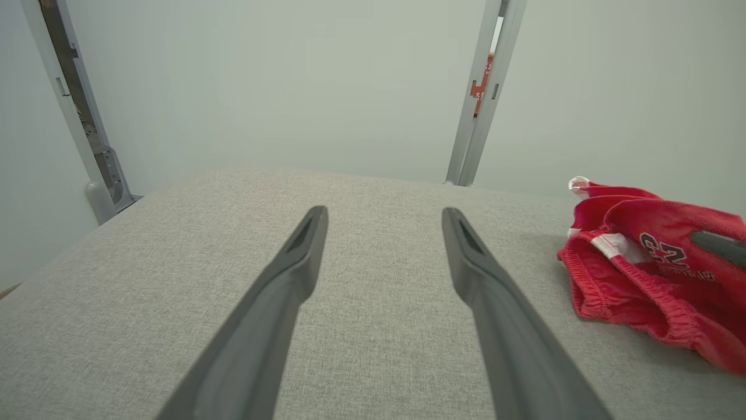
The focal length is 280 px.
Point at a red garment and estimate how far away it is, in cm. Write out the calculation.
Location: (654, 284)
Endpoints: (644, 330), (678, 202)
Apparent size = sqrt((678 - 644)^2 + (330 - 202)^2) = 132 px
Real size ≈ 10.6 cm
Depth = focal length * real size / apparent size = 280 * 10.6 / 132 = 22.5 cm
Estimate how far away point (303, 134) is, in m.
0.752
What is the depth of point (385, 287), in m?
0.258
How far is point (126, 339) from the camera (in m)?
0.204
